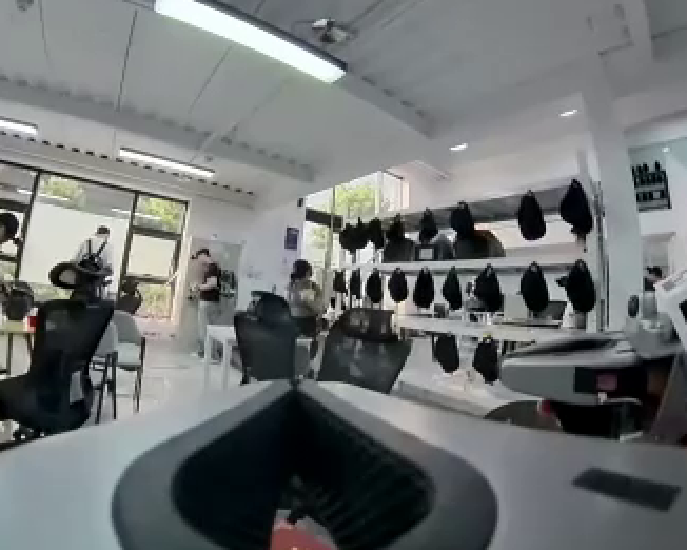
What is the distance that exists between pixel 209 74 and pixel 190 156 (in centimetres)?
176.6

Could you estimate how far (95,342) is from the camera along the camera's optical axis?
53.49 inches

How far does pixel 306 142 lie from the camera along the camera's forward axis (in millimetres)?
3463

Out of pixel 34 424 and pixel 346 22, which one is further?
pixel 346 22

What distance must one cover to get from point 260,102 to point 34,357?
2.65m

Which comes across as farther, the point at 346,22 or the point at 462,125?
the point at 462,125

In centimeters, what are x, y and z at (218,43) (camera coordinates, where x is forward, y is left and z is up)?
(180.2, 86.5, 167.4)

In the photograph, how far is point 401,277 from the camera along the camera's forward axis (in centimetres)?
237.6

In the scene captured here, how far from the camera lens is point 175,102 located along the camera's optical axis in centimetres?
252.7

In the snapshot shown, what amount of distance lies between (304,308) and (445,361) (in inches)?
57.25

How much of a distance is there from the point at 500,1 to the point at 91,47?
9.738ft

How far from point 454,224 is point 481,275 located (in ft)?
1.22

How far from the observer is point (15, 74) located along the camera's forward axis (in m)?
1.67

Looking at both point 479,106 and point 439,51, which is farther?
point 479,106

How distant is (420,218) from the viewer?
2405mm

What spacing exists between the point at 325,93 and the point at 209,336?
2.38 metres

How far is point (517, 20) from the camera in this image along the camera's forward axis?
155.6 cm

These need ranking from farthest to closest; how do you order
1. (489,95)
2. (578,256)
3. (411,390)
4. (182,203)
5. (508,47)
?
(182,203) → (411,390) → (489,95) → (508,47) → (578,256)

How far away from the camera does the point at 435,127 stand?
282.8 cm

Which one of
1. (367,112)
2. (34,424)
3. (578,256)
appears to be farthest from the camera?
(367,112)

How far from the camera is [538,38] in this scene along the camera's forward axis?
5.551 feet

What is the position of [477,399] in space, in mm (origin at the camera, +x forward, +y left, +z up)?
(1887, -817, -760)

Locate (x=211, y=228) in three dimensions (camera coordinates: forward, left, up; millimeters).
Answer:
(4257, 1881, 644)
